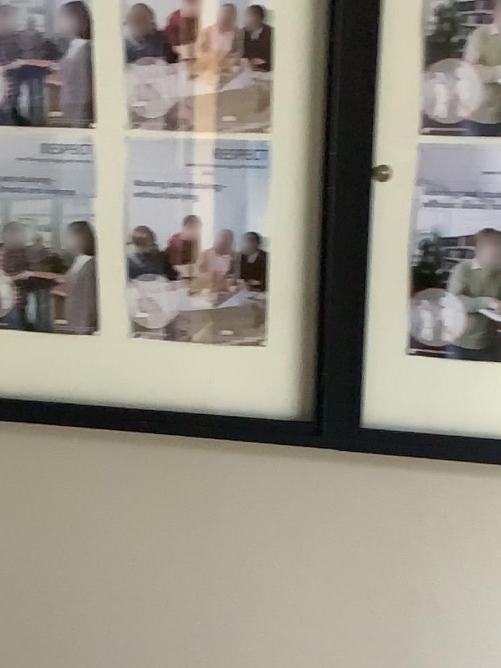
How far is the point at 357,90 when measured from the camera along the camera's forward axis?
2067mm

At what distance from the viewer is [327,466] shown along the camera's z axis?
7.48 ft

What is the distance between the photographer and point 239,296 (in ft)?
7.34

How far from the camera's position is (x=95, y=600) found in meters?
2.46

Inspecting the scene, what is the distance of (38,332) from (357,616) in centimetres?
91

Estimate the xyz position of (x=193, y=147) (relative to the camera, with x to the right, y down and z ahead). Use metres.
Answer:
(-0.11, -0.37, 2.18)

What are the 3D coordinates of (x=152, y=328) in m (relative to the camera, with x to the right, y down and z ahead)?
(-0.21, -0.01, 2.29)

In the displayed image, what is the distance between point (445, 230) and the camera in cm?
211

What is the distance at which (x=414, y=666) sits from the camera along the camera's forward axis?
7.68ft

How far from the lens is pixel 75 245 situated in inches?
89.7

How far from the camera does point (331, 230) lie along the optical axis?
2115 millimetres

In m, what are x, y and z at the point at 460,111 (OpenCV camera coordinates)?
(0.39, -0.42, 2.06)

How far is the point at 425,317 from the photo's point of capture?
217cm
